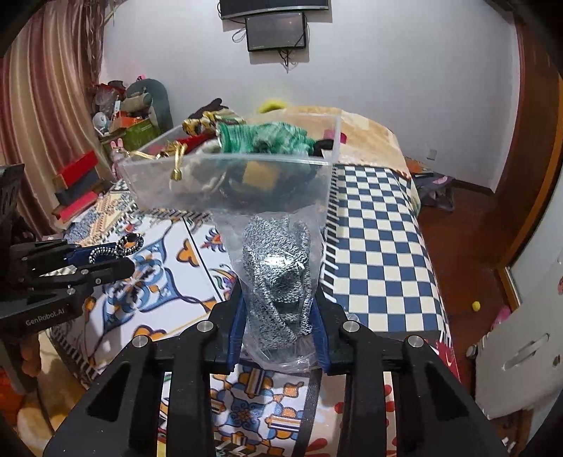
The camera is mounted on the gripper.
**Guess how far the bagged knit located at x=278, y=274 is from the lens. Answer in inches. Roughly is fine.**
Along the camera's viewing axis, the bagged knit located at x=278, y=274 is 4 inches out.

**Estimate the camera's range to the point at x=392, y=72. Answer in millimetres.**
Relative to the camera, the point at x=392, y=72 sits at a depth of 1029 millimetres.

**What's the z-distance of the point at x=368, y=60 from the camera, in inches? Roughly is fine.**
The point at x=368, y=60 is at a depth of 40 inches.

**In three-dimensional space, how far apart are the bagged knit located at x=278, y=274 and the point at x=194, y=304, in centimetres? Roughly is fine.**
The distance from the bagged knit located at x=278, y=274 to the point at x=194, y=304 is 9 centimetres.

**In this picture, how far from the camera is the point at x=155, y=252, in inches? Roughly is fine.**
The point at x=155, y=252 sits 8 inches from the camera.

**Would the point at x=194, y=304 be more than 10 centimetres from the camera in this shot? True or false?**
True

